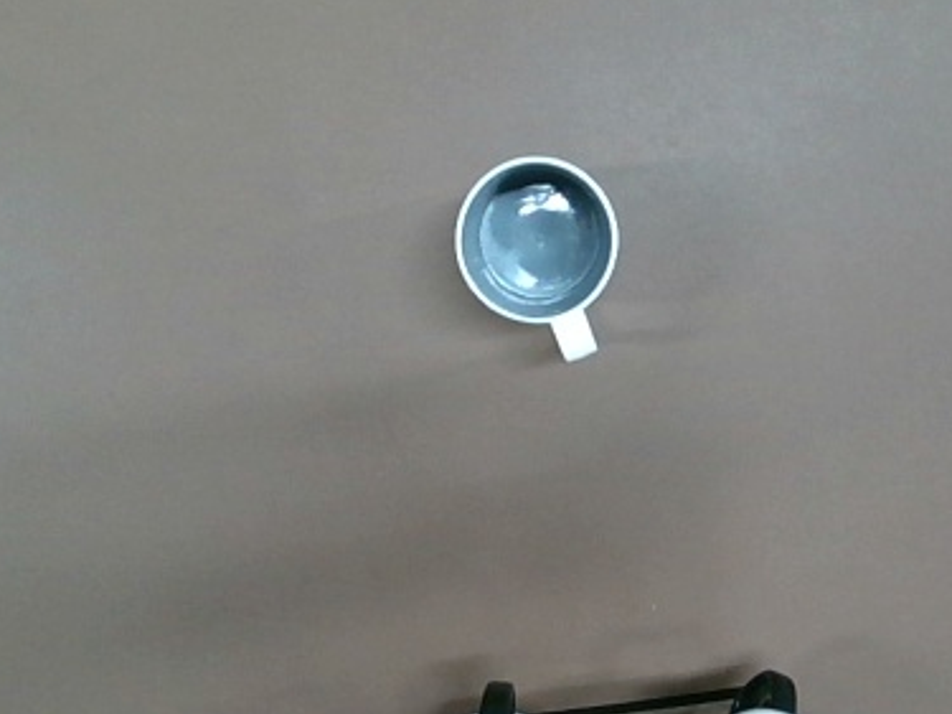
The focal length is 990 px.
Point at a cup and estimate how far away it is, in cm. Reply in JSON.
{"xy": [536, 229], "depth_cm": 56.9}
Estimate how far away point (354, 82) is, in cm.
57.0
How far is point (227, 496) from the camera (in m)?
0.619
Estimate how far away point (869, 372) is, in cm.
60.2
